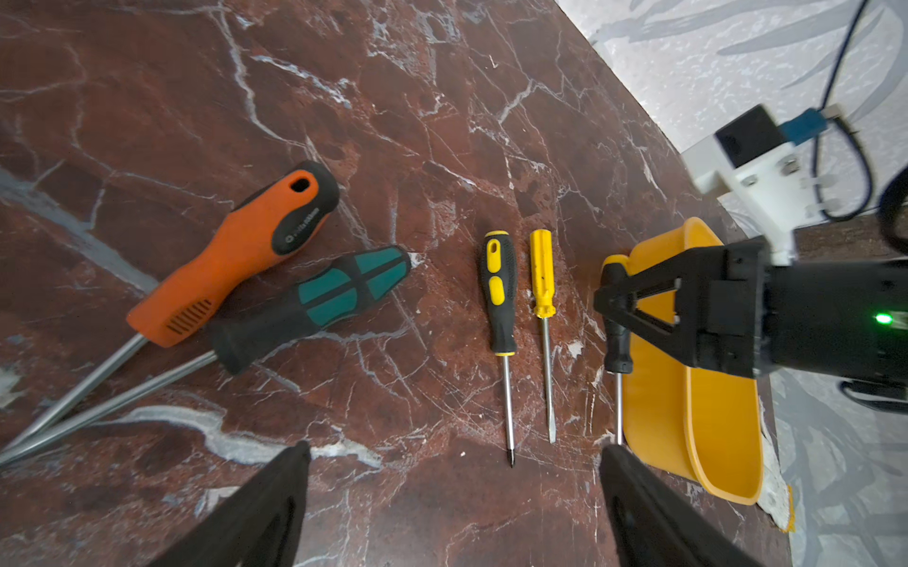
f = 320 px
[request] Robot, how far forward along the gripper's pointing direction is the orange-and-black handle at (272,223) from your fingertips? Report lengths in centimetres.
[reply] roughly 7.5 centimetres
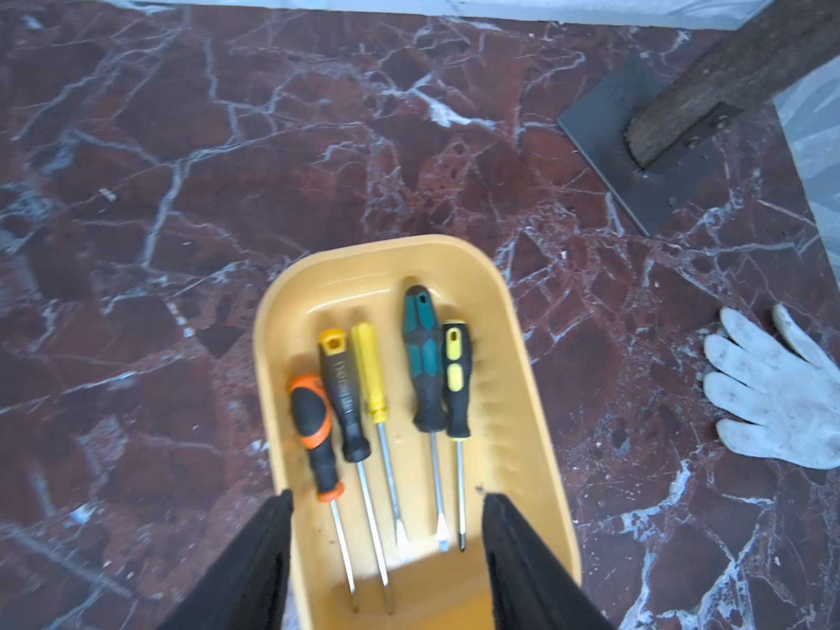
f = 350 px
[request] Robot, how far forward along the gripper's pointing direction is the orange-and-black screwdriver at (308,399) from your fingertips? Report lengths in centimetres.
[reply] roughly 12.6 centimetres
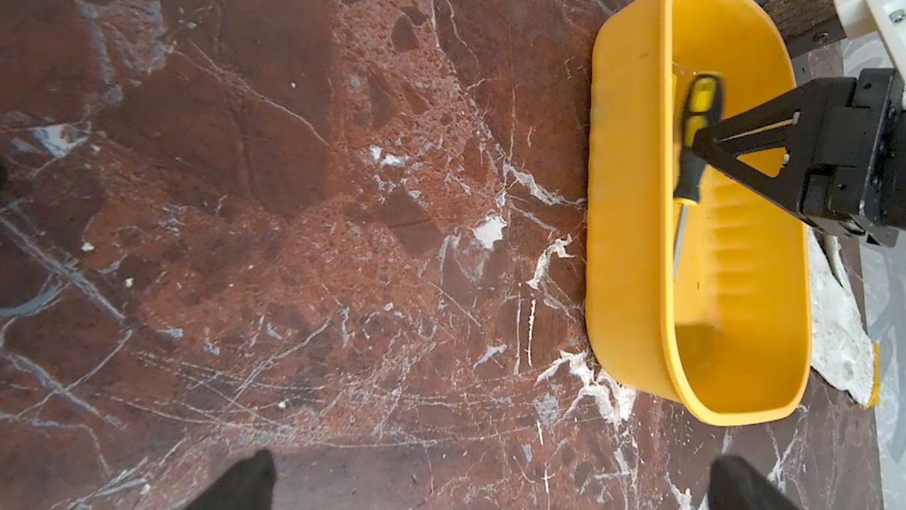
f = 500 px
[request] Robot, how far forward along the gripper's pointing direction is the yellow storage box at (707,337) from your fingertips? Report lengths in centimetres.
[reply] roughly 22.0 centimetres
